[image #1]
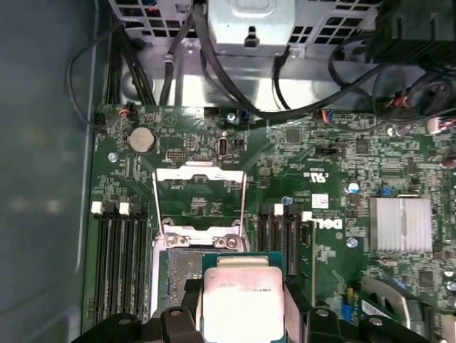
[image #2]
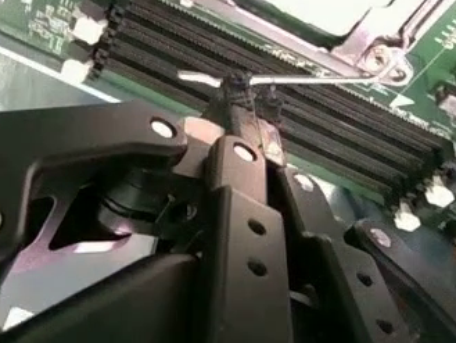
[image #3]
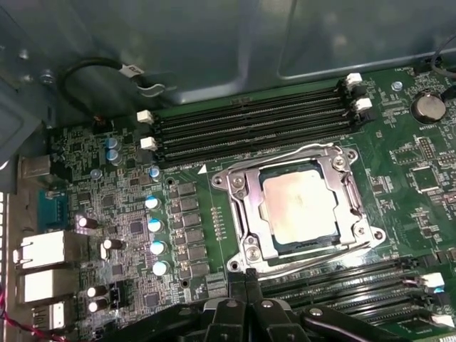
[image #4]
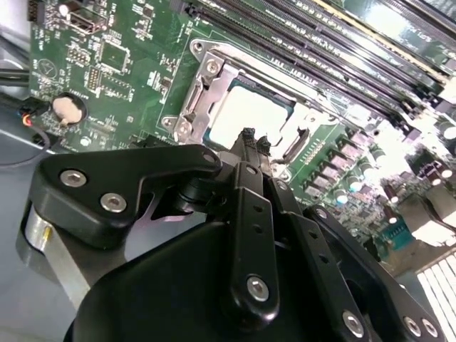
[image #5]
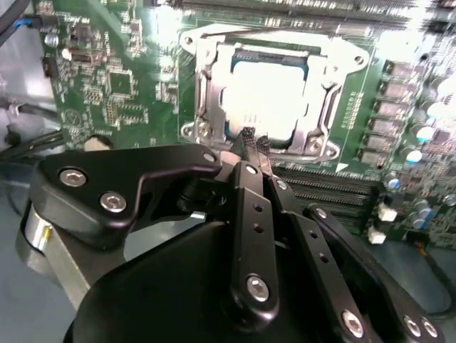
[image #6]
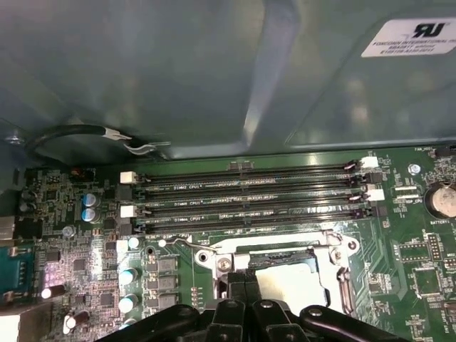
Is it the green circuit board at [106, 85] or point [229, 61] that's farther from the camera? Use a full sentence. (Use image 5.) Of the two, the green circuit board at [106, 85] and point [229, 61], the farther is the green circuit board at [106, 85].
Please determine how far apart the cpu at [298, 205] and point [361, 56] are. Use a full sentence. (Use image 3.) Measured point to point, the cpu at [298, 205] and point [361, 56] are 12 centimetres apart.
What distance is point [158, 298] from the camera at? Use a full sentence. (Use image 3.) Judging by eye, point [158, 298] is 17 centimetres from the camera.
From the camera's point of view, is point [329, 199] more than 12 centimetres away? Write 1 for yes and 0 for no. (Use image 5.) 1
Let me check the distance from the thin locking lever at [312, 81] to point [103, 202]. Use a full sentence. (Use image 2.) Measured in 3D, the distance from the thin locking lever at [312, 81] to point [103, 202] is 12 centimetres.
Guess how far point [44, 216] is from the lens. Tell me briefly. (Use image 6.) Point [44, 216] sits 18 centimetres from the camera.
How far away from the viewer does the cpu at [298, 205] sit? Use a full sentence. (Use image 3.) The range from the camera to the cpu at [298, 205] is 18 centimetres.
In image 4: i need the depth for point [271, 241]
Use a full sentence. Judging by eye, point [271, 241] is 8 centimetres from the camera.
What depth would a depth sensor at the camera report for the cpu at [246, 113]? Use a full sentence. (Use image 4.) The distance from the camera to the cpu at [246, 113] is 18 centimetres.
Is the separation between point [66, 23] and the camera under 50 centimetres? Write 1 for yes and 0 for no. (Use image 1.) 1
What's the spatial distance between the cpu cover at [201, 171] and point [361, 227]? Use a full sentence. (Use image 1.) Measured in 3D, the distance from the cpu cover at [201, 171] to point [361, 227] is 14 centimetres.
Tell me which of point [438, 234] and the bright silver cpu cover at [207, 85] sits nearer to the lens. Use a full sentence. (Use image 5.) For point [438, 234] versus the bright silver cpu cover at [207, 85], closer to the camera is the bright silver cpu cover at [207, 85].
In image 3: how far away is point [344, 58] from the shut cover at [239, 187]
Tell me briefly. Straight-line distance, the shut cover at [239, 187] to point [344, 58]: 12 centimetres.
